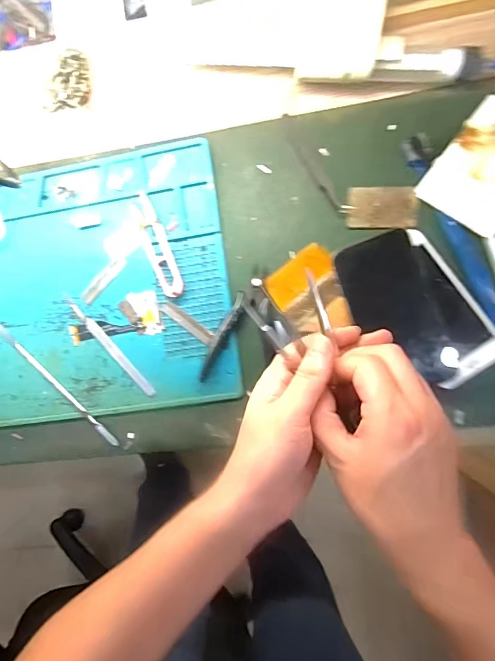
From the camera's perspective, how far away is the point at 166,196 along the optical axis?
1.285ft

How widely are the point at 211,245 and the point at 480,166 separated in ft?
0.767

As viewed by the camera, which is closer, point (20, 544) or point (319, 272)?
point (319, 272)

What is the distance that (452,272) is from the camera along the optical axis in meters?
0.397

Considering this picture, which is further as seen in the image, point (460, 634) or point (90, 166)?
point (90, 166)

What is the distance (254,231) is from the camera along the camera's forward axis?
1.304 feet

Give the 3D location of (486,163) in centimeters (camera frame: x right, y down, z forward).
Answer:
(19.5, -13.8, 37.7)

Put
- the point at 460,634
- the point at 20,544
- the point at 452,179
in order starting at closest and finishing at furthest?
the point at 460,634 < the point at 452,179 < the point at 20,544

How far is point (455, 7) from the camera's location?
390mm

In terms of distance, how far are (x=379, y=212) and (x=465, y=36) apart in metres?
0.174

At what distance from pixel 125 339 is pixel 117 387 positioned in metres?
0.049

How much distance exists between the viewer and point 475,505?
1074 millimetres

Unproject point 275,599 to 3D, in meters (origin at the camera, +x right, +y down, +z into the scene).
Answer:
(0.042, 0.432, 0.664)

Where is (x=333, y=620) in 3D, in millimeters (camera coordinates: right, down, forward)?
(130, 449, 651)

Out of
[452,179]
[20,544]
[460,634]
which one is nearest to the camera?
[460,634]

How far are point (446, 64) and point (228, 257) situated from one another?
23.3 cm

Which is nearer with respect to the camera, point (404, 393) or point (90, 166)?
point (404, 393)

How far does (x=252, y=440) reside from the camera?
27.5 cm

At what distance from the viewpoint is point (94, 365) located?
39.9 centimetres

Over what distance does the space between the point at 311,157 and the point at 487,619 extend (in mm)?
367

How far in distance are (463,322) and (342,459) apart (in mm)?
199

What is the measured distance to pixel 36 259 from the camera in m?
0.394

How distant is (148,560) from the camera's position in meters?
0.275
